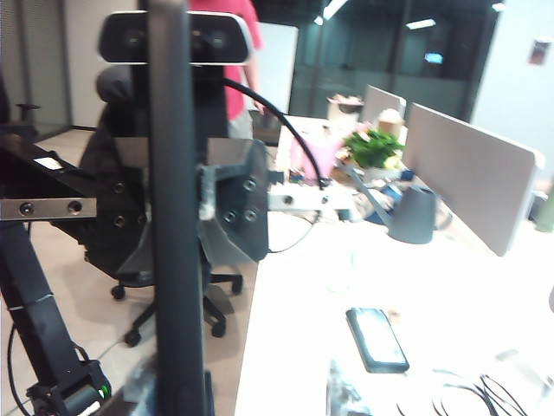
Seen from the camera, the spot at pixel (434,208) lies at a depth of 1.2m.
Seen from the camera, of the spot at pixel (492,200) and the spot at pixel (56,393) the further one is the spot at pixel (492,200).
Depth-wise, the spot at pixel (308,217) exceeds the spot at pixel (230,143) by 1.2m.
From the viewpoint, the spot at pixel (103,283) is farther than the spot at pixel (228,344) by approximately 0.3m.
Measured point to point, the spot at pixel (492,200) and the spot at pixel (228,344) are 1.3m apart.
